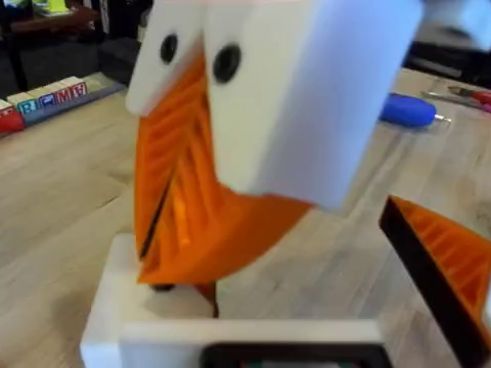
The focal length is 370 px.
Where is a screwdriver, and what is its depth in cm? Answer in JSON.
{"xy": [408, 111], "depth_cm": 59.6}
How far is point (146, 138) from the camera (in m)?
0.163
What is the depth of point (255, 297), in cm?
33.7
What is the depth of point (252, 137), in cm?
9.4
